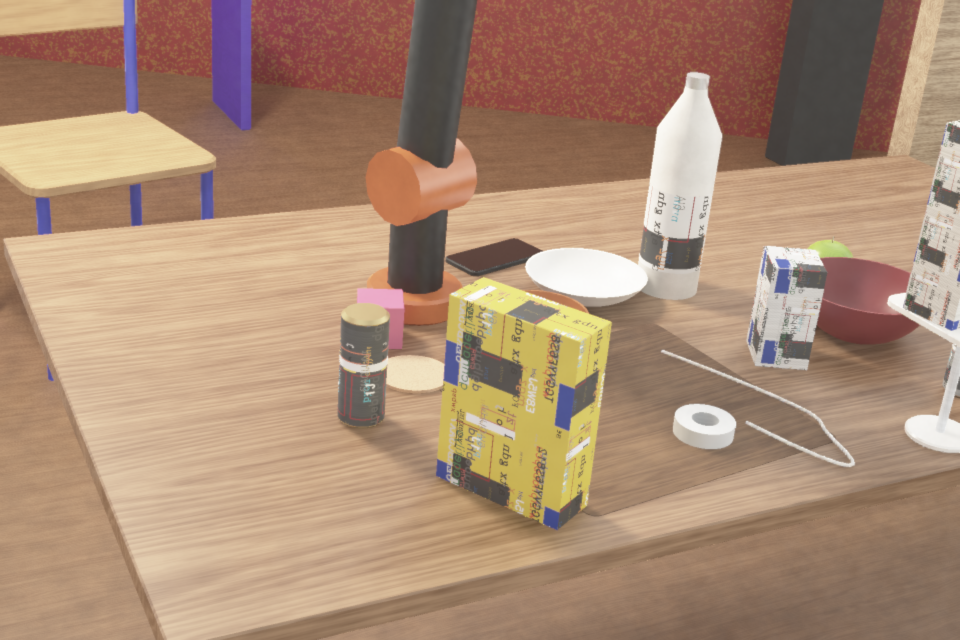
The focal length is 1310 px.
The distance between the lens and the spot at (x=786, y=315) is 5.4 feet.
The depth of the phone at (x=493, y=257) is 6.3 feet.
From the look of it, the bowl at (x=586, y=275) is 6.2 feet from the camera.
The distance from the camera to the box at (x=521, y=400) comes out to 4.2 feet.
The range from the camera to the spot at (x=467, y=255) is 6.3 feet.
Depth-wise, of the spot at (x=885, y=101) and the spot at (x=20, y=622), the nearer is the spot at (x=20, y=622).
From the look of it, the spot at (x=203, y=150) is 9.8 feet from the camera.
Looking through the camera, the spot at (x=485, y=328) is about 4.2 feet away.
